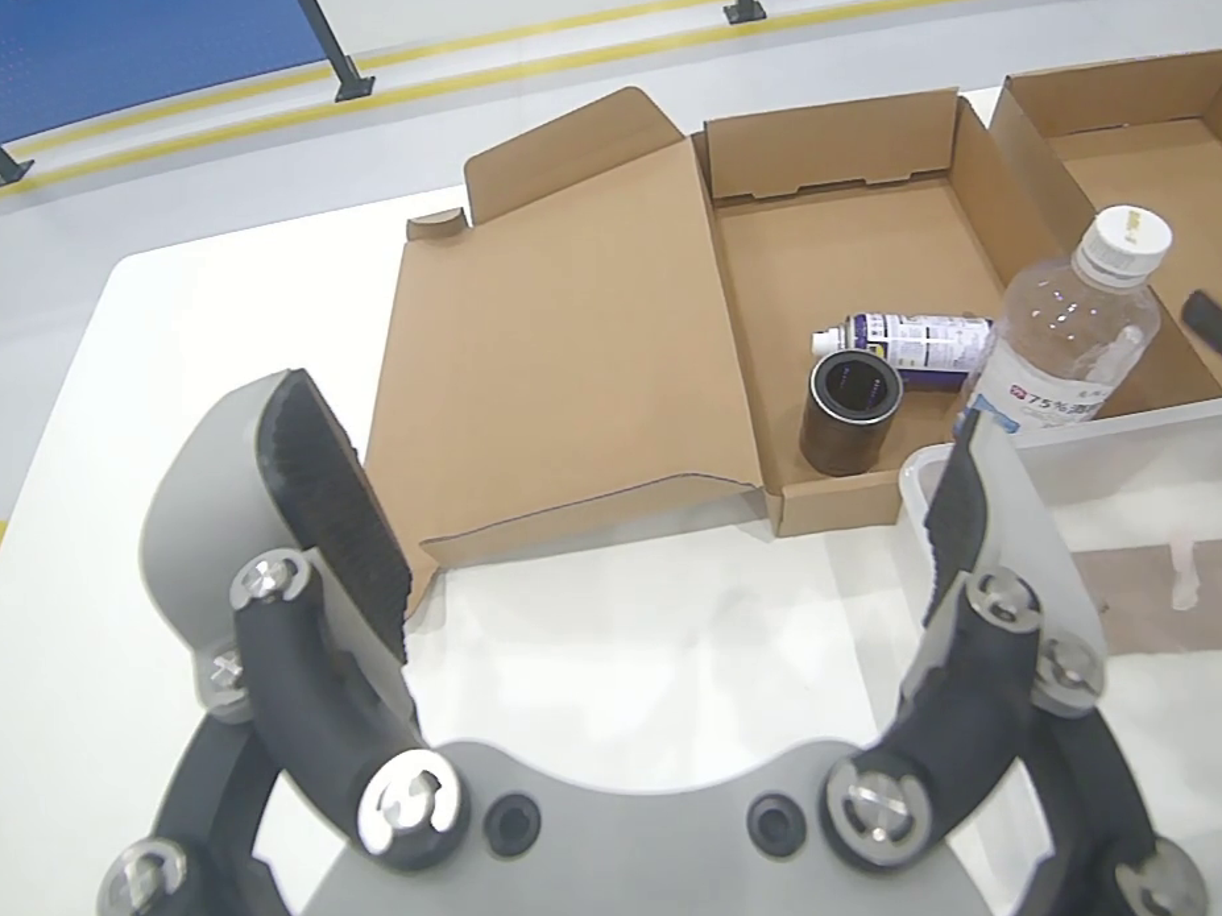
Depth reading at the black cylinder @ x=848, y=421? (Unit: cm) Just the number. 34.4
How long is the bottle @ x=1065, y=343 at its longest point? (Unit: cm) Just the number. 11.2
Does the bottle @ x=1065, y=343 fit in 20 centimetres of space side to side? Yes.
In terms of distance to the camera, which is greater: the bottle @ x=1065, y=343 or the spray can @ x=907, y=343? spray can
